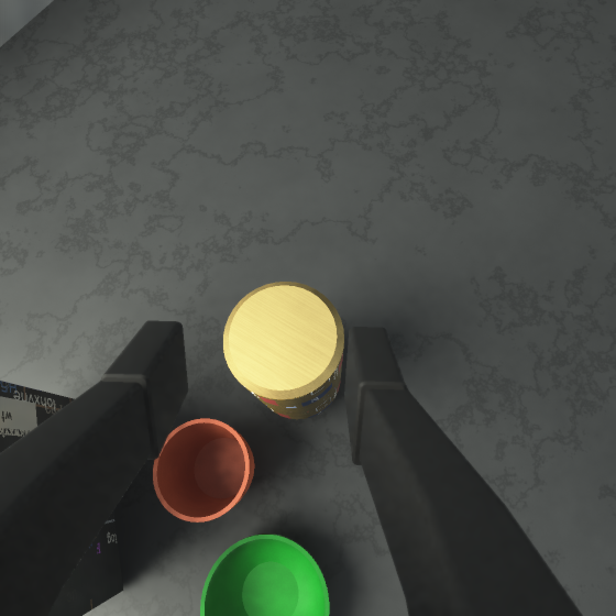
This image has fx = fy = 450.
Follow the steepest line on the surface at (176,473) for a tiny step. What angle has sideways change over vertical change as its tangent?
7 deg.
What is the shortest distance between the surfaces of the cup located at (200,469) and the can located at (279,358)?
24 mm.
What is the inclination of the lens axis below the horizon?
71 deg.
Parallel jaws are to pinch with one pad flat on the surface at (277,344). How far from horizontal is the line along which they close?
90 deg.
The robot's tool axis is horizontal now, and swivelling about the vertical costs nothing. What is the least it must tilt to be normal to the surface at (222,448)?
90 deg.
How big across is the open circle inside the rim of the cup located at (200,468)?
55 mm.
